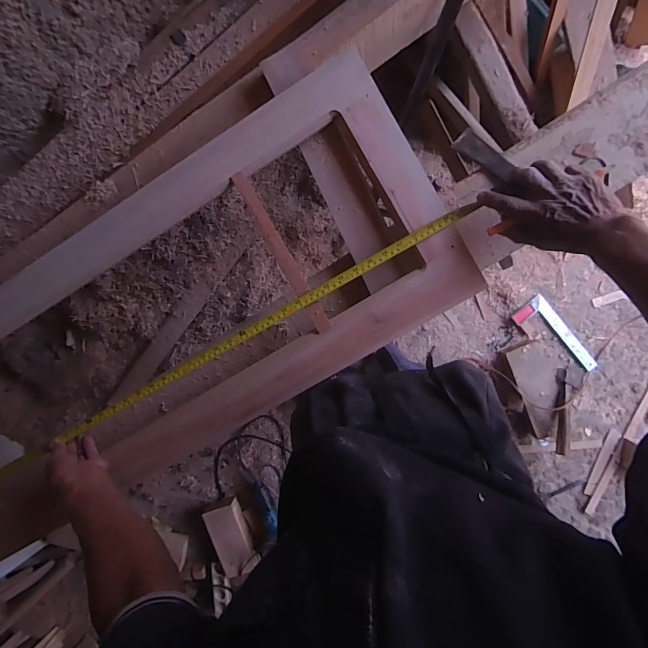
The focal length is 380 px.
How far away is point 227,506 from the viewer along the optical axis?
138.2 centimetres

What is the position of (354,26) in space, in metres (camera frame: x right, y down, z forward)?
(0.046, -0.458, 0.572)

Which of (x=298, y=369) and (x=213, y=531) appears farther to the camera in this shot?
(x=213, y=531)

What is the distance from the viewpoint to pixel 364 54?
619 millimetres

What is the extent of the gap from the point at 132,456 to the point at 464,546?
567 millimetres

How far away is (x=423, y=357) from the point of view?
1307mm

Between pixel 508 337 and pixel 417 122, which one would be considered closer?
pixel 417 122

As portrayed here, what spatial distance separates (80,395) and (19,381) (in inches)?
8.21

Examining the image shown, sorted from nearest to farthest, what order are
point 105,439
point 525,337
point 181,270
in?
point 105,439 → point 181,270 → point 525,337

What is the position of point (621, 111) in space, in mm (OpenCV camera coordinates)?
(433, -309, 546)

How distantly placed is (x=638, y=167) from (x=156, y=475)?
5.387 feet

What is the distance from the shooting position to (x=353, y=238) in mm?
600

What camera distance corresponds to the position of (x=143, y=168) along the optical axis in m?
0.64

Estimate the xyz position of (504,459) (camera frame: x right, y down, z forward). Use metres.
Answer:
(0.195, 0.147, 0.411)

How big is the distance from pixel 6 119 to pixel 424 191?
0.79m

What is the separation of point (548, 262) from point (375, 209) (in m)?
0.91

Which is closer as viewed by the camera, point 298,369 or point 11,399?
point 298,369

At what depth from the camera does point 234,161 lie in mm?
562

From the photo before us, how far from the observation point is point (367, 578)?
0.22m

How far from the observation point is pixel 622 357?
4.033 ft

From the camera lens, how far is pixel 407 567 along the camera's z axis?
0.762 ft

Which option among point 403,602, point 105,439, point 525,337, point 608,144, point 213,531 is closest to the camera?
point 403,602

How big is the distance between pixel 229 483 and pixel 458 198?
50.58 inches
